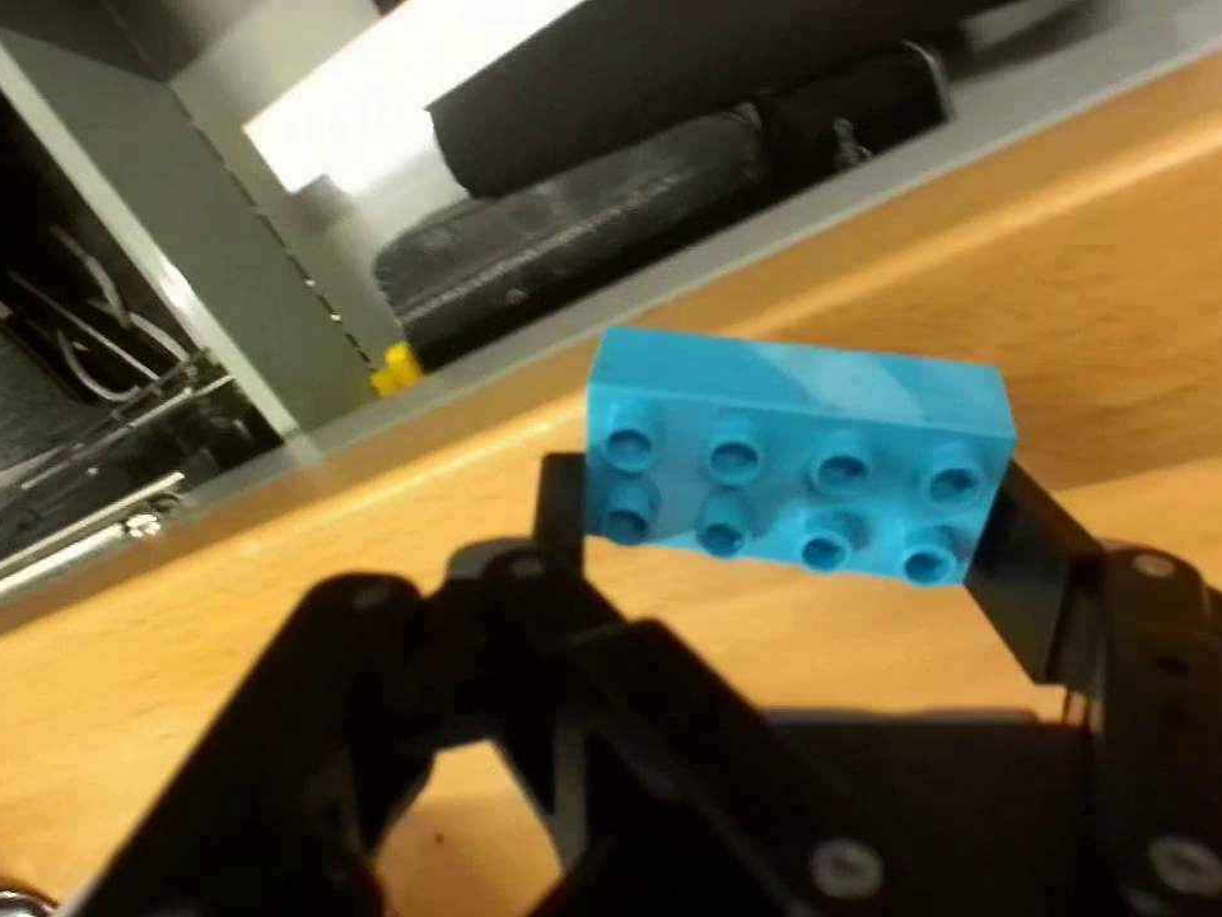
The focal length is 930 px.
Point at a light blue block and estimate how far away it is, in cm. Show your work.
Location: (787, 446)
Edges: (586, 435), (1002, 480)
Size in pixels = sqrt((1002 - 586)**2 + (480 - 435)**2) = 418 px
True size ~ 6.2 cm
Distance = focal length * true size / size in pixels = 930 * 6.2 / 418 = 13.8 cm
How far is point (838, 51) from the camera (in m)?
0.265
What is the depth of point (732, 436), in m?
0.138
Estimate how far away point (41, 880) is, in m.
0.389
